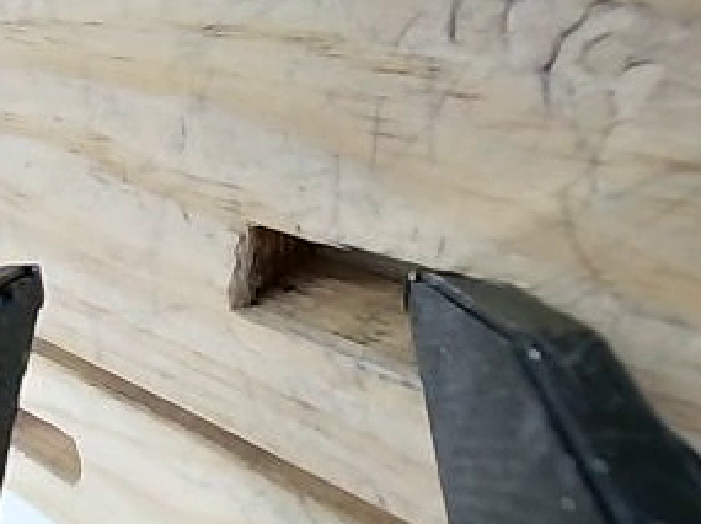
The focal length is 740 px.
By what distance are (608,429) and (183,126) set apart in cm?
7.4

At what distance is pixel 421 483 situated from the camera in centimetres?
10.3

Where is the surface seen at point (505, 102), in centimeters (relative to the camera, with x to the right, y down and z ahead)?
(1.7, -1.8, 8.8)

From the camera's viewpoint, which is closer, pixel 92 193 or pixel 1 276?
pixel 1 276

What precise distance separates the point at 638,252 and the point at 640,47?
0.069 ft

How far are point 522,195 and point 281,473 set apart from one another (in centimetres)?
5.7

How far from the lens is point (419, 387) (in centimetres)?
10.0

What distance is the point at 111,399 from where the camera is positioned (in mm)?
132

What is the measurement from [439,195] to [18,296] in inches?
2.09

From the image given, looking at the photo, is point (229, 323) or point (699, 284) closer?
point (699, 284)

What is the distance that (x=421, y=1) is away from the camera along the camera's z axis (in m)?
0.09

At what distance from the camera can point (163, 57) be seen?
11.1 cm

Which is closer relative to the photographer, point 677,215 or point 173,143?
point 677,215

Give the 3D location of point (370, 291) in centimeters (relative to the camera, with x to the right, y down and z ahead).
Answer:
(0.3, 0.4, 11.4)

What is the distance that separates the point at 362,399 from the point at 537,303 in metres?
0.03

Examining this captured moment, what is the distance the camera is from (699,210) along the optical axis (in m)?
0.08

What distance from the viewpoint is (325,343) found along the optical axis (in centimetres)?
10.7

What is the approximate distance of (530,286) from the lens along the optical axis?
91 millimetres

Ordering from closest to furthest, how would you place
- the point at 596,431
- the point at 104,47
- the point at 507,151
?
the point at 596,431 < the point at 507,151 < the point at 104,47

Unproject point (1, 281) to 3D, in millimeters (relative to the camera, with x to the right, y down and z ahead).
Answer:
(-42, 2, 84)

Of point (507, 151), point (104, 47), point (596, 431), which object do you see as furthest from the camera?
point (104, 47)

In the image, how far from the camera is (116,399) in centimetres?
13.1

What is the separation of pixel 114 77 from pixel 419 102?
5.4 centimetres
